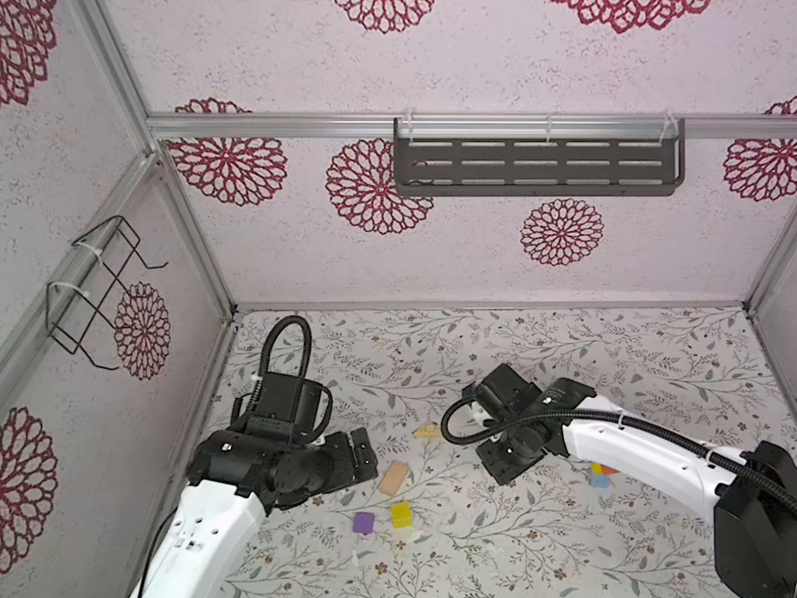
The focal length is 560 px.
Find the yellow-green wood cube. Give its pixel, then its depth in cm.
(402, 516), 92.4 cm
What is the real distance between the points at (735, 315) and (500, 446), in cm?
74.4
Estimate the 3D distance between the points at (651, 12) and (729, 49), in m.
0.145
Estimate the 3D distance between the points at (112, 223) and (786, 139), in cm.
112.7
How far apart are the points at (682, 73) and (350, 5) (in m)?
0.530
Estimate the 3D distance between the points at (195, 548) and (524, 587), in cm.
54.4
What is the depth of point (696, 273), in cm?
123.5
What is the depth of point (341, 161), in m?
1.017
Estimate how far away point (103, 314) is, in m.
0.791
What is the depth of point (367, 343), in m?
1.180
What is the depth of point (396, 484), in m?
0.964
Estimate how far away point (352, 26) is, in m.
0.842
